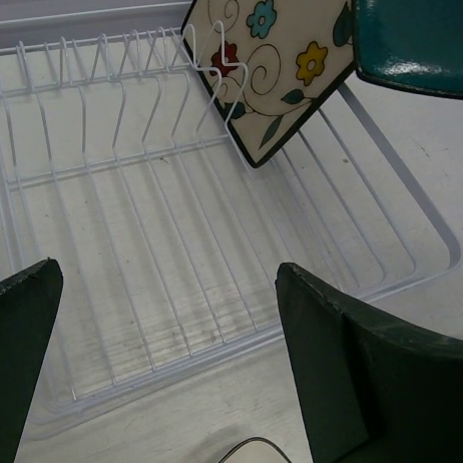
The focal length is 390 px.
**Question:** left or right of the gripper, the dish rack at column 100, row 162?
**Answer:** left

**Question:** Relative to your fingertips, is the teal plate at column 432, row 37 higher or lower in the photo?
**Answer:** higher

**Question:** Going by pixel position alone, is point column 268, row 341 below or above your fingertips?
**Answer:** below

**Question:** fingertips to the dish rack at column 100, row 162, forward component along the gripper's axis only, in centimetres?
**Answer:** about 20.6 centimetres

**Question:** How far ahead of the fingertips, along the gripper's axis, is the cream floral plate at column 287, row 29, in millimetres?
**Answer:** about 274 millimetres

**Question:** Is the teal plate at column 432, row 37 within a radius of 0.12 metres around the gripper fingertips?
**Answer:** no

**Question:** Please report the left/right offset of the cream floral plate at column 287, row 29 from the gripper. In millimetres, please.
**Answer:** right 98 millimetres

